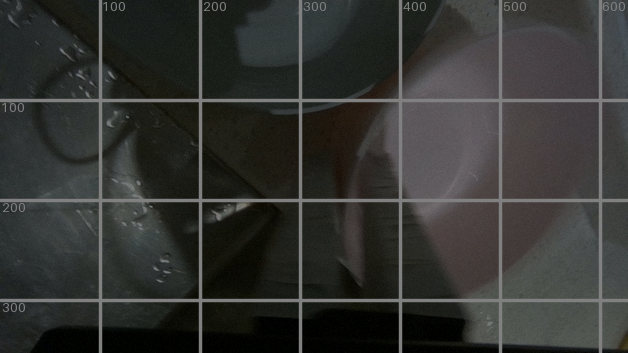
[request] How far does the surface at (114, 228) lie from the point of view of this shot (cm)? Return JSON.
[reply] {"value_cm": 32.9}
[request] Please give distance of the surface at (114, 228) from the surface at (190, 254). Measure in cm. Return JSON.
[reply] {"value_cm": 8.3}
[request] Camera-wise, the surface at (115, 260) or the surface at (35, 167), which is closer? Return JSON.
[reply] {"value": "surface at (35, 167)"}
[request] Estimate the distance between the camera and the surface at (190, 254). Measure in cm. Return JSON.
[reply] {"value_cm": 33.6}
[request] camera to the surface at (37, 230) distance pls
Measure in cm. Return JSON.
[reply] {"value_cm": 30.4}
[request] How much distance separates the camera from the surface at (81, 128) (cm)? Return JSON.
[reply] {"value_cm": 29.8}
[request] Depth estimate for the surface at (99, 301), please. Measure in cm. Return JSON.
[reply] {"value_cm": 33.0}
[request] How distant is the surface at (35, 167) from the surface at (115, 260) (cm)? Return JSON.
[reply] {"value_cm": 11.7}
